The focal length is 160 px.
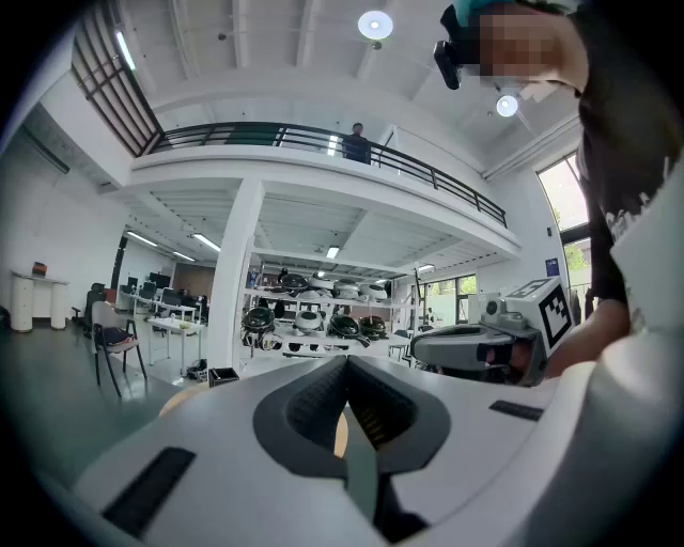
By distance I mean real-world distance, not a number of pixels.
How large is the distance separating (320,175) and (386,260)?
11.407 feet

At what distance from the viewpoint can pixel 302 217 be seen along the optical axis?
2.77 metres

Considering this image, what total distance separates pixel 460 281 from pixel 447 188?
3.51 metres

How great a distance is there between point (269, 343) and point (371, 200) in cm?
196.9

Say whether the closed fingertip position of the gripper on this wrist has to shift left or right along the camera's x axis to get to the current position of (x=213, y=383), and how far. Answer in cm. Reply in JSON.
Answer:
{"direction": "left", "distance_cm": 40.8}

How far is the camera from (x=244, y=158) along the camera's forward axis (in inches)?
59.55

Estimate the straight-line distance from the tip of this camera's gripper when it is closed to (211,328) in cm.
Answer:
171.7

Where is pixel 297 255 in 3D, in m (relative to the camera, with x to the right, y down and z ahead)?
(-0.476, -0.188, 1.660)

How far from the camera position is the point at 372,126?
9.484 ft

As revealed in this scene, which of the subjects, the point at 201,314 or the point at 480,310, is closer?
the point at 480,310

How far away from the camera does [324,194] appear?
1.81 meters

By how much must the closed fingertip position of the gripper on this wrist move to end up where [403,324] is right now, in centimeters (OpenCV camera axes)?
(277.6, 227.5, 686.5)

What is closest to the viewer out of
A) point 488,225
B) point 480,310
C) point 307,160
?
point 307,160

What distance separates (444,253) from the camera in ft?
12.74

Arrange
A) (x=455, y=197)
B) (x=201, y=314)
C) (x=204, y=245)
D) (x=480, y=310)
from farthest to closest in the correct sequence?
(x=201, y=314), (x=204, y=245), (x=480, y=310), (x=455, y=197)

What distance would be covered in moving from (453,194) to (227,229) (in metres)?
3.70

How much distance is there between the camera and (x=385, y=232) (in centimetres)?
311.0

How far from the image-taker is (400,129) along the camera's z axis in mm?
2833

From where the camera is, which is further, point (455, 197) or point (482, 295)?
point (482, 295)

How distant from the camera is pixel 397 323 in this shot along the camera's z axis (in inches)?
263.91

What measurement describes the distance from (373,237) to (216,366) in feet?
10.96

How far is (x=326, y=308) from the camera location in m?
6.63

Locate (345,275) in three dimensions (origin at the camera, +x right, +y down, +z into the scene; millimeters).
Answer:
(46, 22, 2481)

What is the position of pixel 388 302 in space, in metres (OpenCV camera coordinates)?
(0.525, 0.336, 1.798)

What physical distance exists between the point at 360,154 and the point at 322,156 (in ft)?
2.75

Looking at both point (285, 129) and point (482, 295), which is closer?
point (285, 129)

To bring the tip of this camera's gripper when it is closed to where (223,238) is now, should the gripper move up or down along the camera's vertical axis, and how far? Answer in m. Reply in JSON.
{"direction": "up", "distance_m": 0.398}
